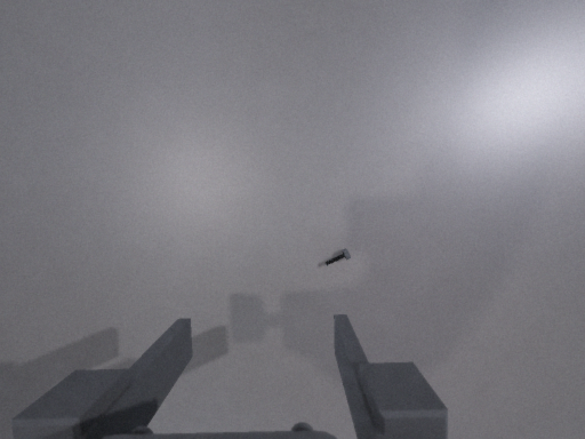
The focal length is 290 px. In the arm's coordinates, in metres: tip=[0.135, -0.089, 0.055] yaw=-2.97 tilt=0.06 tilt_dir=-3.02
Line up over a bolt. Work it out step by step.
Bolt: at (344, 254)
Spot straight below the gripper: (266, 294)
Offset right in the image ≈ 0.052 m
Offset up in the image ≈ 0.027 m
Image right, in the arm's axes = (cos(yaw), sin(yaw)) = (cos(-2.97), sin(-2.97)) = (-0.985, -0.171)
Image up, in the arm's axes = (-sin(yaw), cos(yaw)) = (0.171, -0.985)
Move = offset right · image right + offset up · image up = 0.052 · (-0.985, -0.171) + 0.027 · (0.171, -0.985) = (-0.047, -0.035) m
Goal = tip + move = (0.135, -0.089) + (-0.047, -0.035) = (0.088, -0.124) m
Distance to move = √((-0.047)² + (-0.035)²) = 0.059 m
Lined up already (within 0.02 m)? 0.059 ≥ 0.02, so no
